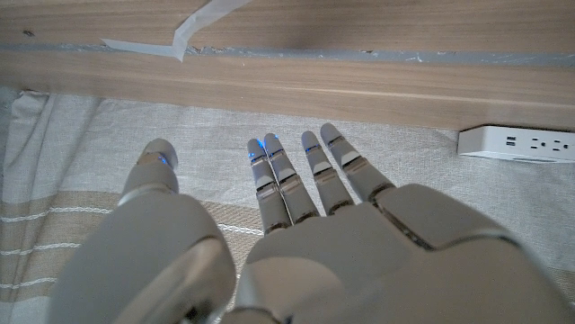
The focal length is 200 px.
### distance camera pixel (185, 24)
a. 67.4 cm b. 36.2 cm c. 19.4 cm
c

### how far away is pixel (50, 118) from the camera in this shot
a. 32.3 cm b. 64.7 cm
b

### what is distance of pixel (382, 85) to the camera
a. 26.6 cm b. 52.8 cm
a

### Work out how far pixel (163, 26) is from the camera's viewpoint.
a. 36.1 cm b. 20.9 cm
b

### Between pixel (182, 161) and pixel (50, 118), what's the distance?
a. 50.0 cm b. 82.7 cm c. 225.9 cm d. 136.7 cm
a

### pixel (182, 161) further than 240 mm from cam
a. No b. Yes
b

